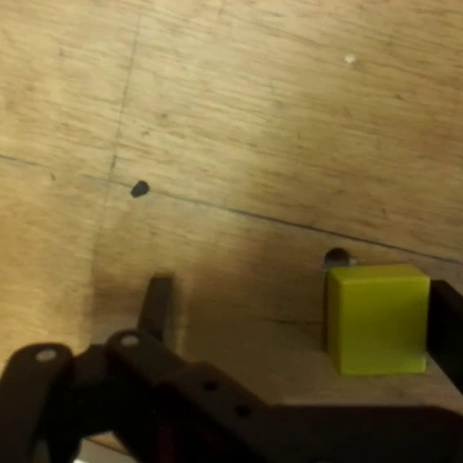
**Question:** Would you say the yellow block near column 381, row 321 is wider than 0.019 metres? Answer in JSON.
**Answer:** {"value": true}

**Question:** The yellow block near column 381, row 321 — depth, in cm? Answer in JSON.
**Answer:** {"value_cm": 14.5}

